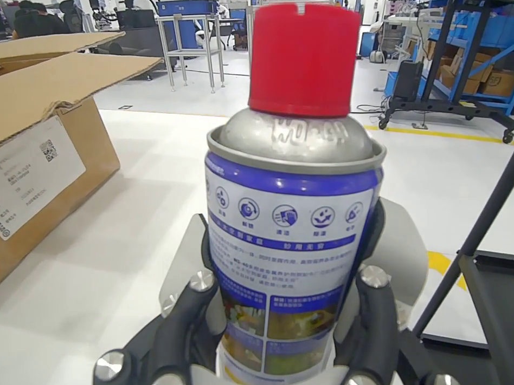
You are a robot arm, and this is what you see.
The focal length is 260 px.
(1) Pulling a blind down over this picture from the top, which disappears first: the spray can at (294, 173) or the red cap at (303, 56)?
Solution: The red cap.
(2) Suppose a fan blew on the box at (26, 148) from the side that faces the centre of the picture. Which way would it get pushed, left or right?
Solution: Left.
(3) If you rotated this photo by 180 degrees, would the red cap at (303, 56) be the higher of the two, compared with the spray can at (294, 173)?
Solution: No.
(4) To tow the box at (26, 148) closer to the centre of the photo, which side of it should the rope be tied to, left or right?
Solution: Right.
